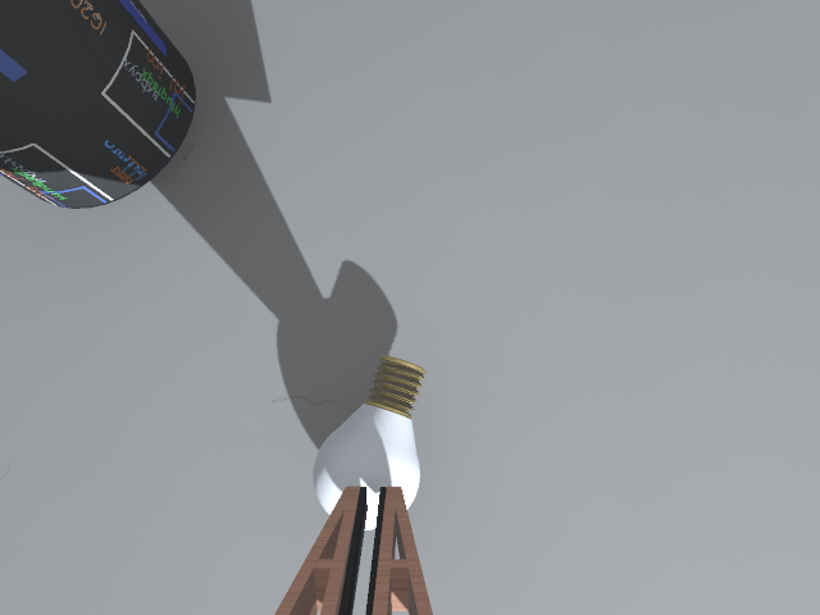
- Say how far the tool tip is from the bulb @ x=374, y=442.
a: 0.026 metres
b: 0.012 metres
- b: 0.012 metres
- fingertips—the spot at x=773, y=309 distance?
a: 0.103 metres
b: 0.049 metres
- a: 0.103 metres
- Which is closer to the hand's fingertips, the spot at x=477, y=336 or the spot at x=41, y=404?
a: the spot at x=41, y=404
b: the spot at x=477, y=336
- b: the spot at x=477, y=336
